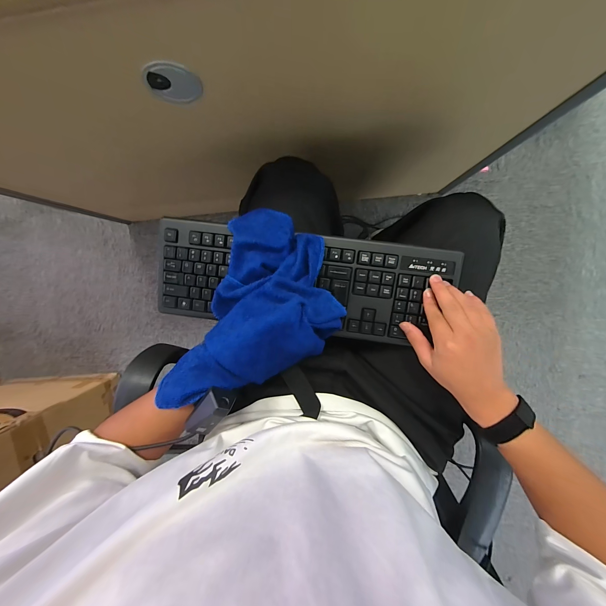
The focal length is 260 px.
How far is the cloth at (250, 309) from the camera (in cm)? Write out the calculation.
Opposite edges: (266, 209), (179, 408)
Physical size ≈ 28.9 cm
Size in pixels = √((266 - 179)² + (408 - 209)²) = 217 px
Depth = focal length × physical size / size in pixels = 260 × 28.9 / 217 = 34.6 cm
